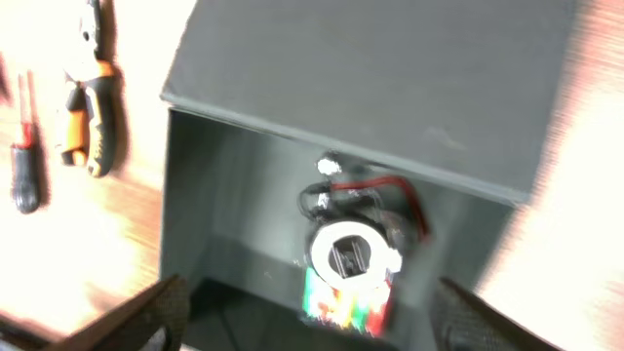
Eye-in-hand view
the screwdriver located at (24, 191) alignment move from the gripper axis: left by 29.0cm, then down by 7.7cm
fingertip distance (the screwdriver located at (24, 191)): 36.5cm
